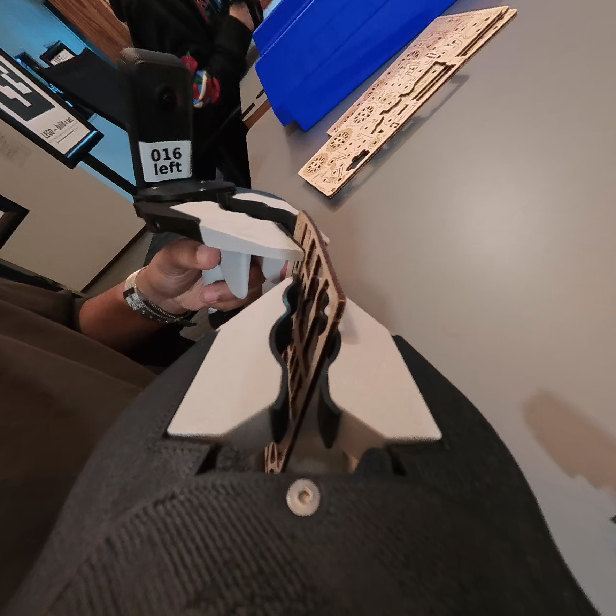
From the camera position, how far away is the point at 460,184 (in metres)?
0.204

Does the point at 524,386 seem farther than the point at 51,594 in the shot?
Yes

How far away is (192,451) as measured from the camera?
6.1cm

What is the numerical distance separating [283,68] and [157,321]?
1.086ft

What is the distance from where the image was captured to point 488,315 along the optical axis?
0.155 meters

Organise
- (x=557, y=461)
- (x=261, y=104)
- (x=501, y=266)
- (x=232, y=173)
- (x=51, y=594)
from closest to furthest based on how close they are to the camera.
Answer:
(x=51, y=594), (x=557, y=461), (x=501, y=266), (x=261, y=104), (x=232, y=173)

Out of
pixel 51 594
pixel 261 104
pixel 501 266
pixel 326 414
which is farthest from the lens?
pixel 261 104

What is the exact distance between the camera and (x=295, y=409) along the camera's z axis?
0.397 feet

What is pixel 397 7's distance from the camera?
12.21 inches

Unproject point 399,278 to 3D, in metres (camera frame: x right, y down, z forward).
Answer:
(0.065, -0.021, 0.200)

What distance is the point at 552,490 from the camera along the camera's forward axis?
0.113 m

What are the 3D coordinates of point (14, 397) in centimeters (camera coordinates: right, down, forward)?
(-19.8, 6.0, 18.8)

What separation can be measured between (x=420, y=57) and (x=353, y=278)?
264 mm

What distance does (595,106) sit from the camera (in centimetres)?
17.0

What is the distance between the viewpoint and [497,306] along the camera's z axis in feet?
0.507

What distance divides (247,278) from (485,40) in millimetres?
310

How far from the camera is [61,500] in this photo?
0.174m

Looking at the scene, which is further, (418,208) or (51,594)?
(418,208)

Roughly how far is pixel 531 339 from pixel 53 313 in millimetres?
402

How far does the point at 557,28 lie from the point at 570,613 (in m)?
0.346

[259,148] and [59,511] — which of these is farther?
[259,148]

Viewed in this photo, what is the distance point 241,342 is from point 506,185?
19.8cm

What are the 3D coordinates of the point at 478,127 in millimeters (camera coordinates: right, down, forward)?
(133, -141, 217)
